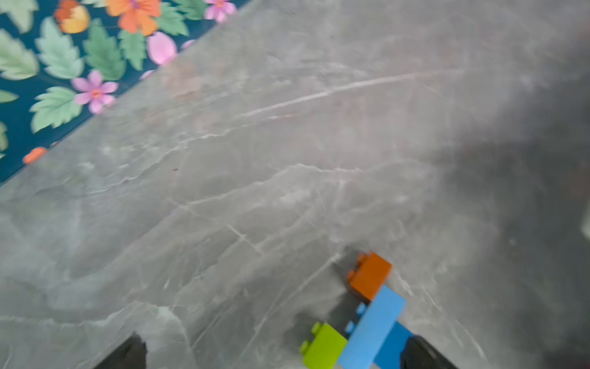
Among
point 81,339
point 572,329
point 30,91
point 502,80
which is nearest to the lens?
point 572,329

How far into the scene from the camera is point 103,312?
0.253m

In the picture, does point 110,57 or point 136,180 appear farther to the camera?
point 110,57

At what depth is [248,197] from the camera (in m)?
0.290

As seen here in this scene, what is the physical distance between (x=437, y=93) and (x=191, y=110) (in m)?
0.310

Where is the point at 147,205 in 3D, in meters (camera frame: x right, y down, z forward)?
(-0.177, 0.024, 0.304)

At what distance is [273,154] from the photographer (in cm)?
31.2

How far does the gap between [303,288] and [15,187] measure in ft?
1.429

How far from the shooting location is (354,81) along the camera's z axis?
34.5cm

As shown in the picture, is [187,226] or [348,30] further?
[348,30]

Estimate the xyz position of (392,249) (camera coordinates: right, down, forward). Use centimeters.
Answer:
(8.7, 5.6, 24.4)

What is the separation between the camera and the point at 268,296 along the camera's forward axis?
0.784 ft

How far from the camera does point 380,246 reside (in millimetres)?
247

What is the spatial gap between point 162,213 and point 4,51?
286mm

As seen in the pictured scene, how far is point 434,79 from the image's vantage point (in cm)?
32.8

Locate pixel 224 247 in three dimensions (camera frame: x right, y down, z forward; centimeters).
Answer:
(-7.4, 6.1, 26.7)

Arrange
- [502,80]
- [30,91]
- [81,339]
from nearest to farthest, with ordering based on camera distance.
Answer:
[81,339] → [502,80] → [30,91]

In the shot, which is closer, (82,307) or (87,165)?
(82,307)

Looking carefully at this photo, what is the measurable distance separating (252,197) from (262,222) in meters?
0.032

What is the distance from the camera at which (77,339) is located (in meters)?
0.243

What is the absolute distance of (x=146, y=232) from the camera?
28.8cm

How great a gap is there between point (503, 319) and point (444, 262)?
0.053 meters

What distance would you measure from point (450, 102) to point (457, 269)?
175 millimetres
